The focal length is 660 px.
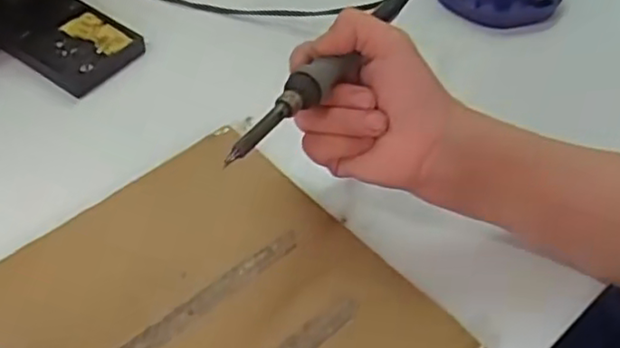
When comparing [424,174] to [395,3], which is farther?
[395,3]

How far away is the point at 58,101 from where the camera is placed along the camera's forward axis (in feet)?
1.556

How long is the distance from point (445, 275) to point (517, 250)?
0.172ft

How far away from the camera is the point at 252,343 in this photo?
366mm

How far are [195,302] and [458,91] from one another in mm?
339

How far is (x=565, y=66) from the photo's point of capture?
0.608m

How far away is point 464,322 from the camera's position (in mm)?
390

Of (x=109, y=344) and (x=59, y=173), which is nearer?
(x=109, y=344)

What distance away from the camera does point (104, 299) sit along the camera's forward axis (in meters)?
0.370

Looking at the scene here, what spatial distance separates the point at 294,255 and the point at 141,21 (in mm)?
246

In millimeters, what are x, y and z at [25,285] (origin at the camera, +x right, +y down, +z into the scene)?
(-161, 63, 369)

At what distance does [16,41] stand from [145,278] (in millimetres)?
237

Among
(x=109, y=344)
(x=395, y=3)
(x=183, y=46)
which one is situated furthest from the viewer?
(x=183, y=46)

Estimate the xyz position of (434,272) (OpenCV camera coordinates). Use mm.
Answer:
(77, 61, 414)

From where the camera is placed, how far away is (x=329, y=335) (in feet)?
1.233

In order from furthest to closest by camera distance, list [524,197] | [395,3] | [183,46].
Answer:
[183,46], [395,3], [524,197]

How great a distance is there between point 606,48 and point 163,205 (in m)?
0.437

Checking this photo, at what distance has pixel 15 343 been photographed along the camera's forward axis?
354 millimetres

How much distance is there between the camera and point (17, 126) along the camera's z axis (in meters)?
0.458

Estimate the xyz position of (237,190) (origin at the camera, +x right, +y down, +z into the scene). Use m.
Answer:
(-0.046, 0.010, 0.419)

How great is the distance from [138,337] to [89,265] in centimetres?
5.3

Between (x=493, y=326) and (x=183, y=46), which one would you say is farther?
(x=183, y=46)

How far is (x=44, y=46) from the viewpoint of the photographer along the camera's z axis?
495mm
